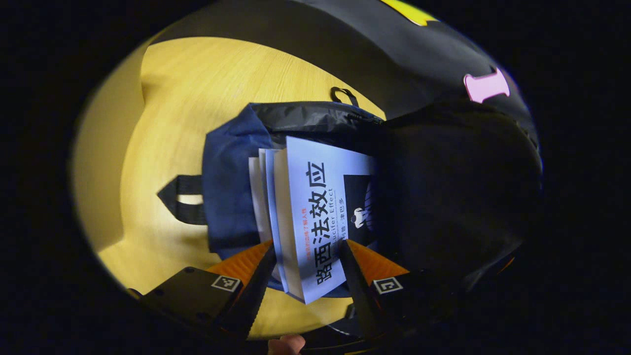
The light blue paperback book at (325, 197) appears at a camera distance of 0.126 meters.
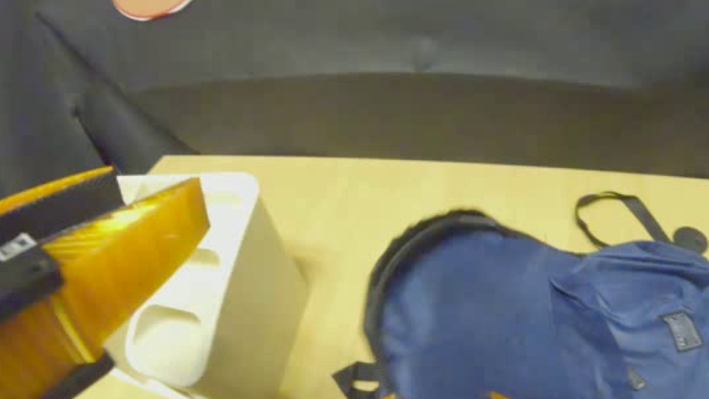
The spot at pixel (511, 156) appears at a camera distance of 0.671 meters.
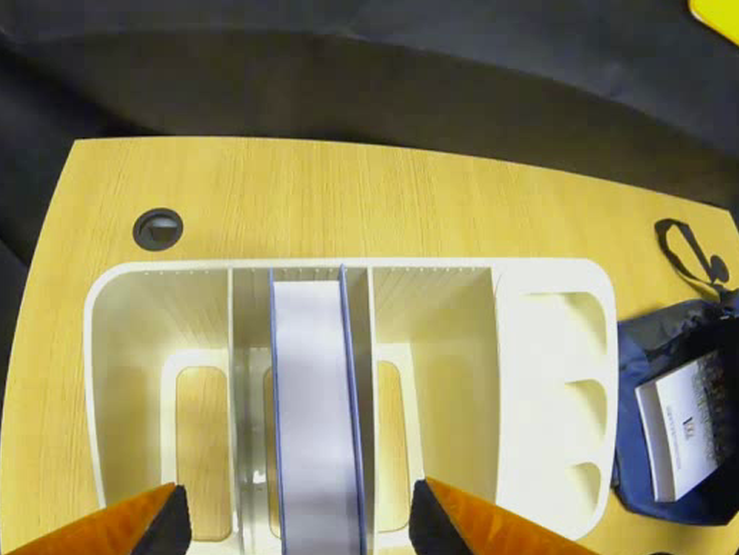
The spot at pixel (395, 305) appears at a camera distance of 0.321 meters.
